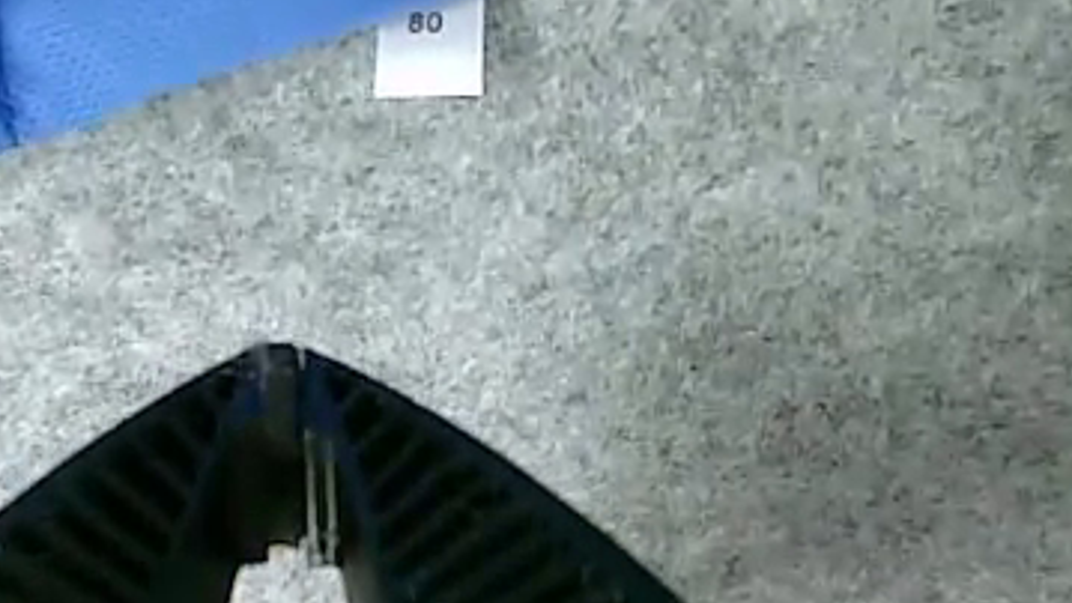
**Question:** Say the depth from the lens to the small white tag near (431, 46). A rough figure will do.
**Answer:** around 0.18 meters

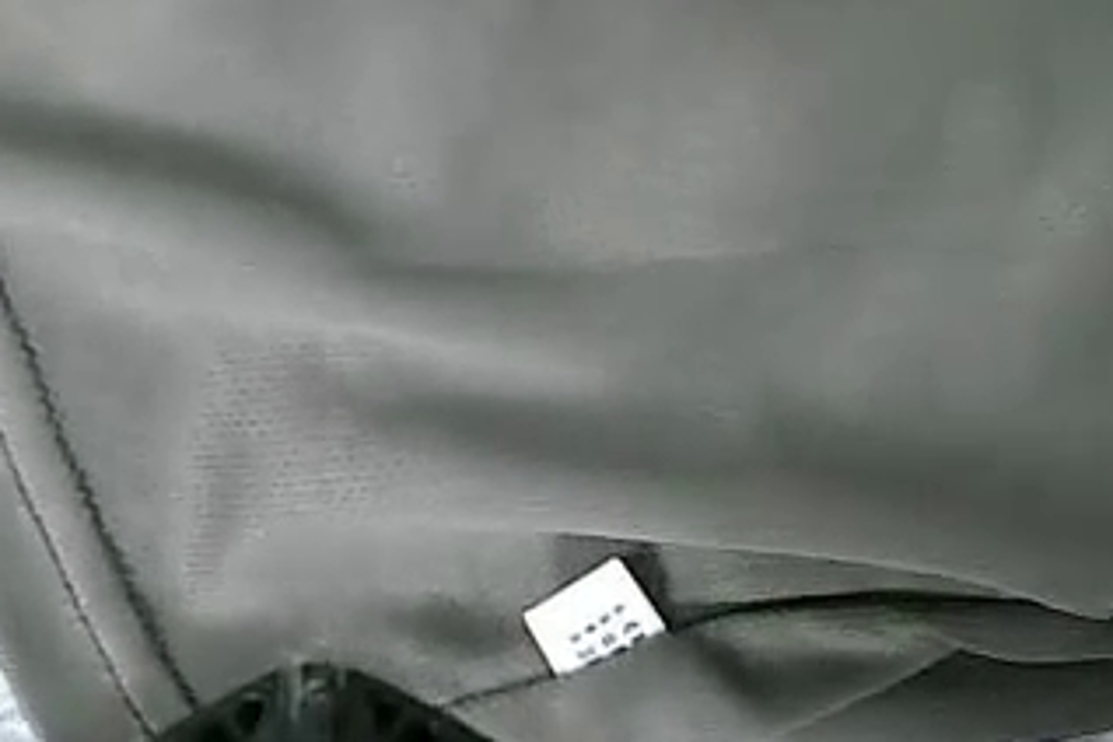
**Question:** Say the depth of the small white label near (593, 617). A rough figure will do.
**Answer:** around 0.20 meters

